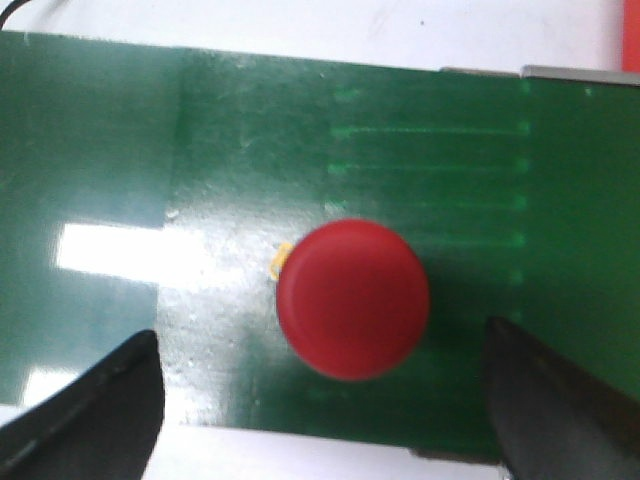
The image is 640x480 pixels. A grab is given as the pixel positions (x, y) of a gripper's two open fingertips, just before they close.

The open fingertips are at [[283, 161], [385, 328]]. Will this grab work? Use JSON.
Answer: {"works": false, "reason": "finger_hits_object"}

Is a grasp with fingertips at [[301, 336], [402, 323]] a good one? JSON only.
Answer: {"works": false, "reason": "too_narrow"}

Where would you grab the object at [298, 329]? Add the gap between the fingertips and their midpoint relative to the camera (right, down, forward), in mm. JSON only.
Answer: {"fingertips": [[296, 383], [394, 207]], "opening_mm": 67, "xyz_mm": [10, 22, 165]}

